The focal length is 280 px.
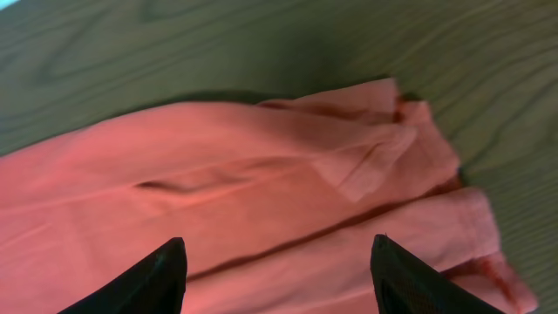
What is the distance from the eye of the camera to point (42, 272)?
0.883 ft

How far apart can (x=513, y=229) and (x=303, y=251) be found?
0.156m

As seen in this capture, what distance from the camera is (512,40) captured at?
22.3cm

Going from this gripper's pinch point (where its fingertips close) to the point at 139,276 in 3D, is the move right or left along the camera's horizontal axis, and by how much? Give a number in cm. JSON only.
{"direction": "left", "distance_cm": 3.2}

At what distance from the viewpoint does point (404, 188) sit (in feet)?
0.732

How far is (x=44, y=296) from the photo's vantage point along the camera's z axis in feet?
0.872

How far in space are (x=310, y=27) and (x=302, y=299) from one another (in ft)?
0.763

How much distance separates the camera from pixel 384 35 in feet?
0.793

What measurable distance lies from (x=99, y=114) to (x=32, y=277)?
16.9cm

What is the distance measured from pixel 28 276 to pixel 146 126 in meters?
0.185

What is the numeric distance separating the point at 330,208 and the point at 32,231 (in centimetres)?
29.1

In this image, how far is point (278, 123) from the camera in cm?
23.7

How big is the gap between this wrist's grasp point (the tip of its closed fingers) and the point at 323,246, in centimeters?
14.4

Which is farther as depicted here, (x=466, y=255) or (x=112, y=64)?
(x=112, y=64)

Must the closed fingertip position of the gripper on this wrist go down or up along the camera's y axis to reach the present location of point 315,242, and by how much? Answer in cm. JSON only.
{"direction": "down", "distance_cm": 3.6}

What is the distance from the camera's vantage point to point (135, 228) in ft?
0.848

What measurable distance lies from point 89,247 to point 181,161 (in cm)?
12.1

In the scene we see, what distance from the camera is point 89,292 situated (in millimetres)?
258

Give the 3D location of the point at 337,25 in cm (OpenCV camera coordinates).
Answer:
(5.5, -11.6, 25.0)

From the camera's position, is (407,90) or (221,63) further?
(221,63)

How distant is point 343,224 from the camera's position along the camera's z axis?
228 millimetres

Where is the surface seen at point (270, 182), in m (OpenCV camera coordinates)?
(-0.005, 0.023, 0.242)

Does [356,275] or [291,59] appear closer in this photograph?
[356,275]

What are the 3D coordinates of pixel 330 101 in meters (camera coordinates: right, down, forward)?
(0.046, -0.046, 0.238)

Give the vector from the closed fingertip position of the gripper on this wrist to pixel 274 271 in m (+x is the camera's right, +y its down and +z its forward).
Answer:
(-0.002, 0.060, 0.137)
